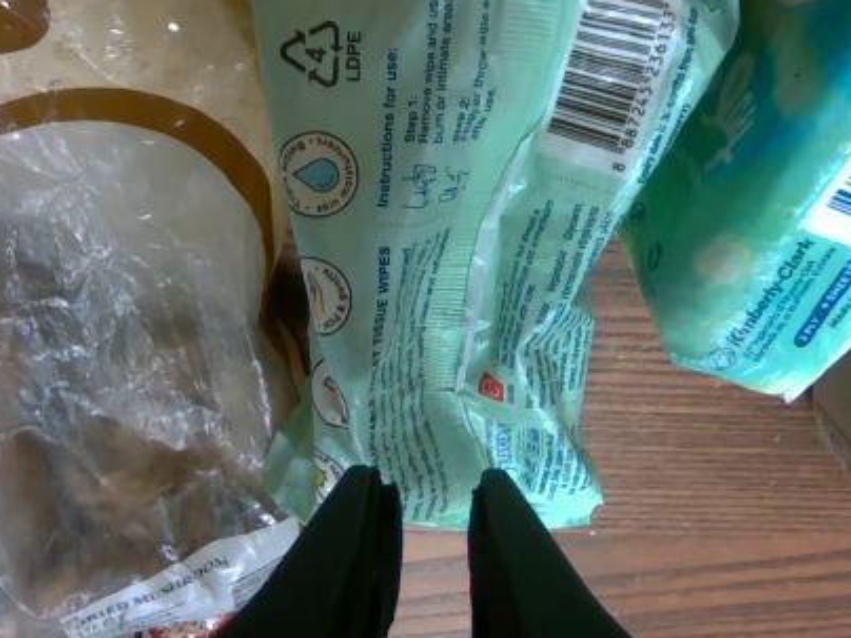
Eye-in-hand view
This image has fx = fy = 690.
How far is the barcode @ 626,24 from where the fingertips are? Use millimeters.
73 mm
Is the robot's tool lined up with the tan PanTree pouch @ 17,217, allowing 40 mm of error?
No
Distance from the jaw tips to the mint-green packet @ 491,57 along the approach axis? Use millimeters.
27 mm
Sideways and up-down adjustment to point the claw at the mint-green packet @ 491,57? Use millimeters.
Right 10 mm, then up 55 mm
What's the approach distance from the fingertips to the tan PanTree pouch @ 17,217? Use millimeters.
37 mm
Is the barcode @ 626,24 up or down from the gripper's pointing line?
Up
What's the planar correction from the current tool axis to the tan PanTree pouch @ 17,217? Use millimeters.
Left 69 mm, then up 27 mm
